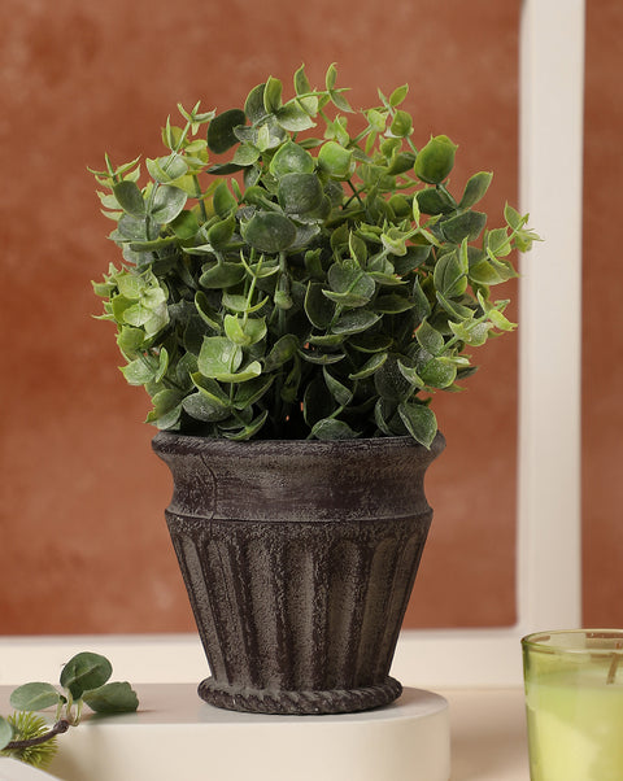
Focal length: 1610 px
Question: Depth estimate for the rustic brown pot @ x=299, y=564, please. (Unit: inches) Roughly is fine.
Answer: 22

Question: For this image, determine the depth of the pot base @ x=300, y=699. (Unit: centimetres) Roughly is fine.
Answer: 58

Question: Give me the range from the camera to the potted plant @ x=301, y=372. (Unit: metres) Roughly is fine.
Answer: 0.59

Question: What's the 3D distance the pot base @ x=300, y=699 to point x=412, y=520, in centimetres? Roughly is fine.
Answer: 8

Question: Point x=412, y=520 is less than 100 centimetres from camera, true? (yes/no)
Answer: yes

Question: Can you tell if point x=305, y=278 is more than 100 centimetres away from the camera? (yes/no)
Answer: no

